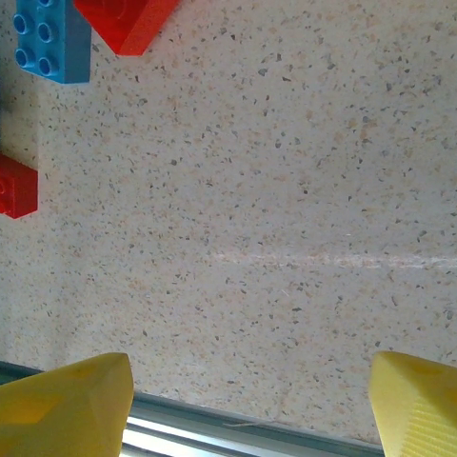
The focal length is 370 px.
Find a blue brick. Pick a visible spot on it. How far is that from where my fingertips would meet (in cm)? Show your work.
Where the fingertips would meet: pixel (249, 370), depth ≈ 9.3 cm
Blue brick: pixel (53, 51), depth ≈ 19.1 cm
Ahead = object depth - fingertip depth = 19.1 - 9.3 = 9.8 cm
Right of the fingertips ≈ -10.0 cm
Down from the fingertips ≈ -12.8 cm
Distance = √(ahead² + right² + down²) = √(9.8² + (-10.0)² + (-12.8)²) = 19.0 cm
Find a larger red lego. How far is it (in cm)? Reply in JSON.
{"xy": [127, 24], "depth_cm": 16.6}
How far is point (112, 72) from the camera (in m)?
0.204
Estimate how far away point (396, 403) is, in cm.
7.8
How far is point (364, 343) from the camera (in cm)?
21.1
